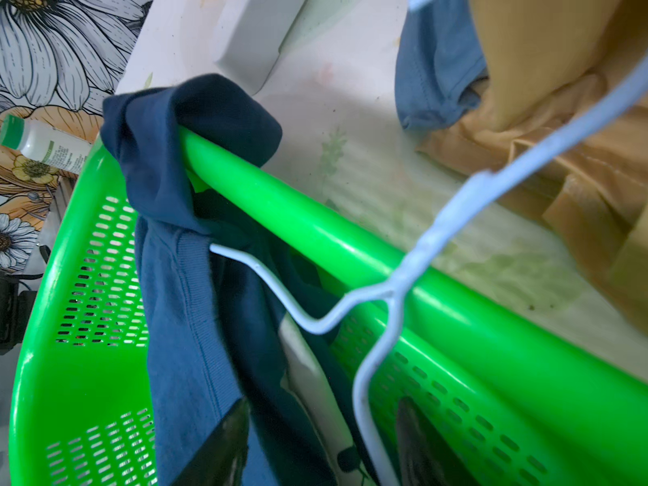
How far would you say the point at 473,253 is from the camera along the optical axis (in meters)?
0.15

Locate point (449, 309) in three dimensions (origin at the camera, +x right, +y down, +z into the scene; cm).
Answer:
(3.3, 1.6, 7.1)

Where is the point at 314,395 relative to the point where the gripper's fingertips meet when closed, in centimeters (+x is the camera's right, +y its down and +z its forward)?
(-0.5, 1.9, 4.5)

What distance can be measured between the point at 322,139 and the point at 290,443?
189mm

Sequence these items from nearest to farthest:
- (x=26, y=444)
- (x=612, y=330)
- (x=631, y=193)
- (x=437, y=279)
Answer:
1. (x=437, y=279)
2. (x=631, y=193)
3. (x=612, y=330)
4. (x=26, y=444)

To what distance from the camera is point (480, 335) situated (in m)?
0.07

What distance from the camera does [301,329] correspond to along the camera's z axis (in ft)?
0.49

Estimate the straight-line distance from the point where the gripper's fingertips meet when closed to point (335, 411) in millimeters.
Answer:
51

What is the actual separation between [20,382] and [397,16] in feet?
1.28

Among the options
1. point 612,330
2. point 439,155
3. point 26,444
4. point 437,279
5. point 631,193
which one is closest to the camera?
point 437,279

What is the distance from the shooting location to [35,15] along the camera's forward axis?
415 mm

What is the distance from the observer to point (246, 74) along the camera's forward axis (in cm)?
25.3

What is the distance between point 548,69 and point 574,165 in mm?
41

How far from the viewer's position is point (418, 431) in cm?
7.4

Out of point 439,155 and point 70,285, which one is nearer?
point 439,155

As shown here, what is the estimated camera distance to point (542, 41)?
82mm

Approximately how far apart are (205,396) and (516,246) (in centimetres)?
17.2

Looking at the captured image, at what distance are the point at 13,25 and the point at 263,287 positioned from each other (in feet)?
1.94

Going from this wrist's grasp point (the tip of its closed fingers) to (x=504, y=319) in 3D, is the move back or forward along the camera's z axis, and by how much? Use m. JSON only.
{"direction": "back", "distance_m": 0.027}

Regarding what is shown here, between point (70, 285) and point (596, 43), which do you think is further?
point (70, 285)

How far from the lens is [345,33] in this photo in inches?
8.81

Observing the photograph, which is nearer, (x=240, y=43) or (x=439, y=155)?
(x=439, y=155)

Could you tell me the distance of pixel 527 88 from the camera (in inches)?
3.92

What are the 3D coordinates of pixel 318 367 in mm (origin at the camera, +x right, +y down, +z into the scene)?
(-3, 62, 142)

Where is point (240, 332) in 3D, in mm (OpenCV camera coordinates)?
(-41, 42, 133)

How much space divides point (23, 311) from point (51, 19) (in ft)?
1.36

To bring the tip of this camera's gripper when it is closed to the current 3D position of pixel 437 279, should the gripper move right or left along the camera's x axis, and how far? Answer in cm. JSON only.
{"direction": "right", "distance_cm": 3.1}
